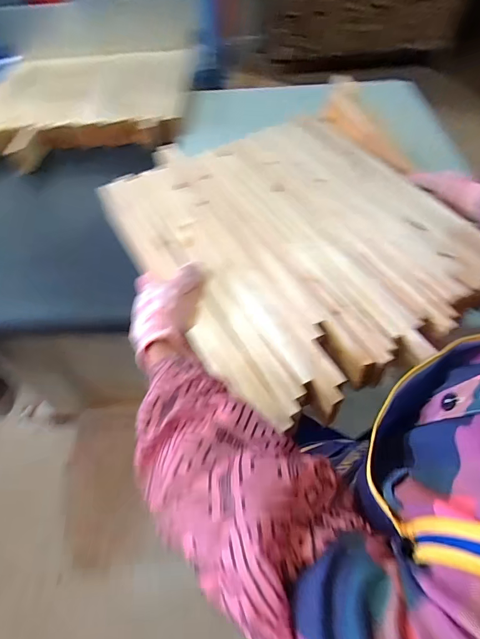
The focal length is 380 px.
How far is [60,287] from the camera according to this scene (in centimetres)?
103.0

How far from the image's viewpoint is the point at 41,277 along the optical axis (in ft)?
3.291

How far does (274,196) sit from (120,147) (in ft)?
1.914

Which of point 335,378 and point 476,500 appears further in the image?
point 335,378

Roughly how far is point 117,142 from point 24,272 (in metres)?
0.411

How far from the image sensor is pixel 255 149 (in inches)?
26.82

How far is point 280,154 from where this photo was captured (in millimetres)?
676

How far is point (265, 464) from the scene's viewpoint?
9.60 inches

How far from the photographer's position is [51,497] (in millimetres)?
1386

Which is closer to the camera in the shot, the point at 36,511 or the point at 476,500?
the point at 476,500

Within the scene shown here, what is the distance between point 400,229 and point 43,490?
4.970 feet

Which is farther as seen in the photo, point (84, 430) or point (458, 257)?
point (84, 430)

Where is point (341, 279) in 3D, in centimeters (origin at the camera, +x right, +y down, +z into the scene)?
(13.2, -5.2, 50.0)

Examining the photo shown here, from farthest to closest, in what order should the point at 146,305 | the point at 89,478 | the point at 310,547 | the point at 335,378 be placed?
1. the point at 89,478
2. the point at 146,305
3. the point at 335,378
4. the point at 310,547

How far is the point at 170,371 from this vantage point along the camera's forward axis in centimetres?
37.1

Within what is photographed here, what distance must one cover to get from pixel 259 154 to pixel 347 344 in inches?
16.12

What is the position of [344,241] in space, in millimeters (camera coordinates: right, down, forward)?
(148, -109, 545)

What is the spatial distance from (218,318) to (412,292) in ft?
0.798

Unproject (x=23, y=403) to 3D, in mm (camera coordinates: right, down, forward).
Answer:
(-804, 312, 1390)

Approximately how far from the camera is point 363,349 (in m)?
0.427

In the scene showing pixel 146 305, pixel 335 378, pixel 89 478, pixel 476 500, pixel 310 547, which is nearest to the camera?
pixel 476 500

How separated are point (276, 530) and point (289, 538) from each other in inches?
0.70

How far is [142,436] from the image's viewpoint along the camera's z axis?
0.326 metres
